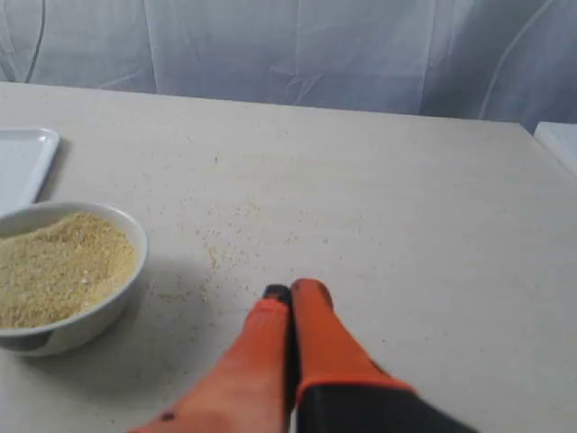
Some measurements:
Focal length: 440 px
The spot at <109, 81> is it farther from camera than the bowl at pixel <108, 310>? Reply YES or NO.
YES.
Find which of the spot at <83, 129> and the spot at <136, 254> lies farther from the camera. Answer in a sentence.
Between the spot at <83, 129> and the spot at <136, 254>, the object deeper in the scene is the spot at <83, 129>.
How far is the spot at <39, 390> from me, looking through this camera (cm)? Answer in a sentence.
From the viewpoint of this photo, the spot at <39, 390> is 28.2 cm away.
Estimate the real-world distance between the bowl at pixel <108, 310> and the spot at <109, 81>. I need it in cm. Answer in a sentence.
The actual distance between the bowl at pixel <108, 310> and the spot at <109, 81> is close to 62.7 cm.
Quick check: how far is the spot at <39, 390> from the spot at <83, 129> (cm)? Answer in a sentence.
The real-world distance between the spot at <39, 390> and the spot at <83, 129> is approximately 36.7 cm.
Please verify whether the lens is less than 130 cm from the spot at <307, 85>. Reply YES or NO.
YES.
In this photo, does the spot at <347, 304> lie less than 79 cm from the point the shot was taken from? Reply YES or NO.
YES.
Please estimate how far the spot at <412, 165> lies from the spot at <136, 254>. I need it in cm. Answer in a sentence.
The estimated distance from the spot at <136, 254> to the spot at <412, 165> is 36.5 cm.
